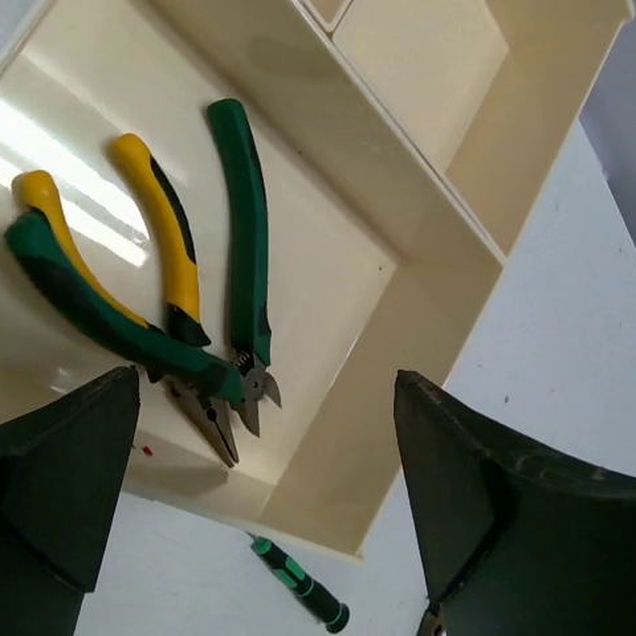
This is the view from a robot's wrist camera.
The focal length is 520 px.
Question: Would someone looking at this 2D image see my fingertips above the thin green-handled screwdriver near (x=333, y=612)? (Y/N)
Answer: Y.

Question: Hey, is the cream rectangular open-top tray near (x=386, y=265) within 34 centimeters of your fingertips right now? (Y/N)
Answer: Y.

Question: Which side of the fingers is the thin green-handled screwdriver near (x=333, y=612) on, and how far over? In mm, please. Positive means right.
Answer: +38

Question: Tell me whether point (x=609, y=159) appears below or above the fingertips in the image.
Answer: Above.

